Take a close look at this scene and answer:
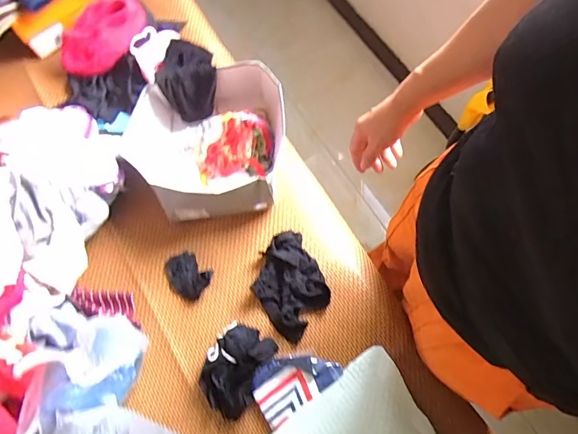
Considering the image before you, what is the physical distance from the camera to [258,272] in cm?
80.2

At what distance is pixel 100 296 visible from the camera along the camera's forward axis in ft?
2.655

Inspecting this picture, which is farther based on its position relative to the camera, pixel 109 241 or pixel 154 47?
pixel 154 47

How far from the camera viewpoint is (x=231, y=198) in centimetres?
76.0

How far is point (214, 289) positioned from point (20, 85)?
2.539 feet

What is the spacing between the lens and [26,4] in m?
0.997

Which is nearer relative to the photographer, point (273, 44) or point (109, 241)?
point (109, 241)

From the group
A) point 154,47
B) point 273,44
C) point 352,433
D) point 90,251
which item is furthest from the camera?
point 273,44

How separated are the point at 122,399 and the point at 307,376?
326mm

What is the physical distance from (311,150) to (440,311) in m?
1.109

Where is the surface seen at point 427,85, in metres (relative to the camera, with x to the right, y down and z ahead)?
(0.160, -0.151, 0.462)

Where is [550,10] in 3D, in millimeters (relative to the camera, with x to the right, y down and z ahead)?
(167, -131, 254)

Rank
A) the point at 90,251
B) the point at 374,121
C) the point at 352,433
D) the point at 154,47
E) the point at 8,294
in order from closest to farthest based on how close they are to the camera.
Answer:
the point at 374,121 → the point at 352,433 → the point at 8,294 → the point at 90,251 → the point at 154,47

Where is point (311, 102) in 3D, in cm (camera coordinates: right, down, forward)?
(9.0, -44.0, 156.2)

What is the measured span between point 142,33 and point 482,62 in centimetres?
86.6

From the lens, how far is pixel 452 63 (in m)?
0.435

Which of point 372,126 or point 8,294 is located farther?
point 8,294

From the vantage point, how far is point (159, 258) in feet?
2.756

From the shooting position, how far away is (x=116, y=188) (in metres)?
0.822

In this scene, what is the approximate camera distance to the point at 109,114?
99.7 cm

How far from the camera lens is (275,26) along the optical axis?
5.975ft

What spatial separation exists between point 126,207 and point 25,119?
25.8 centimetres

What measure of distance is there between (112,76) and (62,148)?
29.2cm
